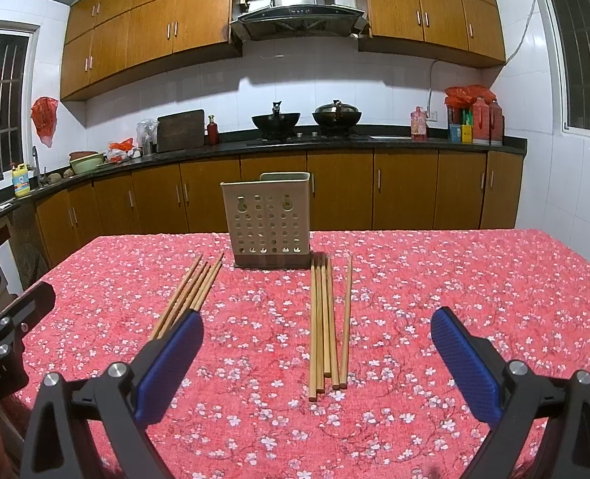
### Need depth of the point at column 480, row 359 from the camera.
About 2.6 in.

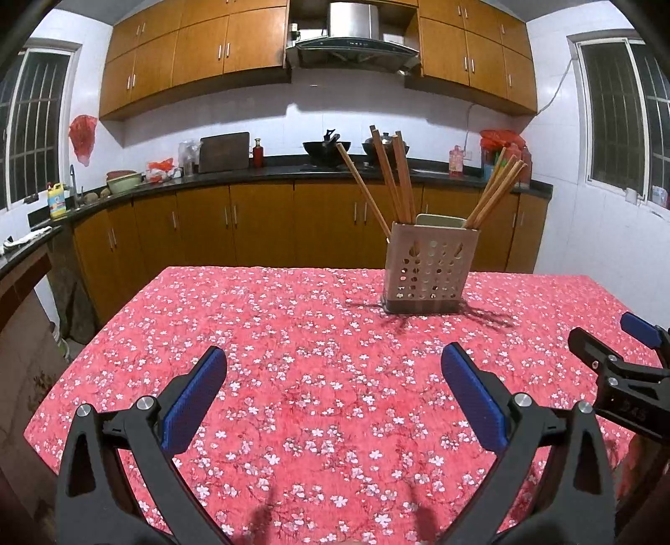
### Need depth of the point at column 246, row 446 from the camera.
About 7.3 in.

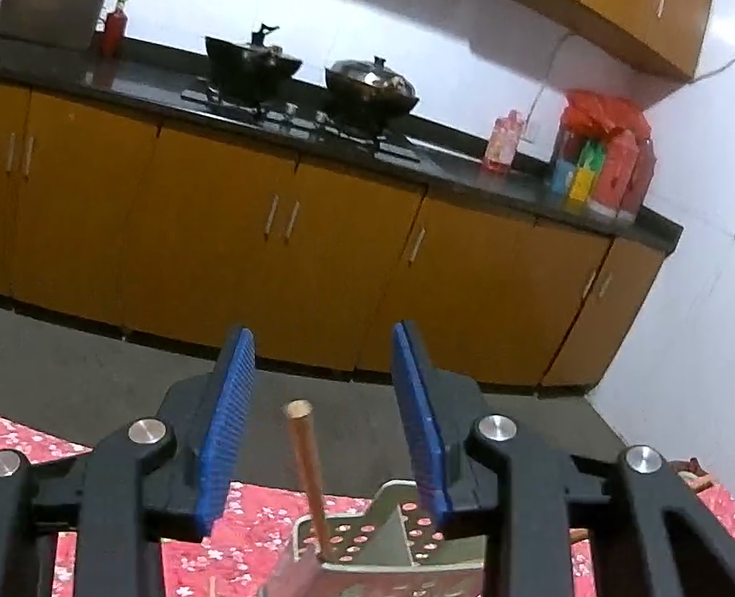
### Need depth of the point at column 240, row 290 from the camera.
About 55.5 in.

